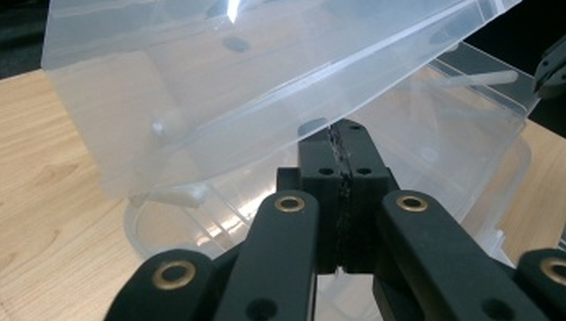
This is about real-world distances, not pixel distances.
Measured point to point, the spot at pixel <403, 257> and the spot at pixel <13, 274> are 33.0 centimetres apart.
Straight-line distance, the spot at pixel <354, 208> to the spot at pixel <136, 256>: 27.6 centimetres.
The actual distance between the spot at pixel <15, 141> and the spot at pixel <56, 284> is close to 18.0 centimetres.
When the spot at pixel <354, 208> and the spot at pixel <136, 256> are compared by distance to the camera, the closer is the spot at pixel <354, 208>.
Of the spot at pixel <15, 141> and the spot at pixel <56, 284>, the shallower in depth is the spot at pixel <56, 284>.
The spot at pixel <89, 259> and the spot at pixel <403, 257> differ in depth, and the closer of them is the spot at pixel <403, 257>.
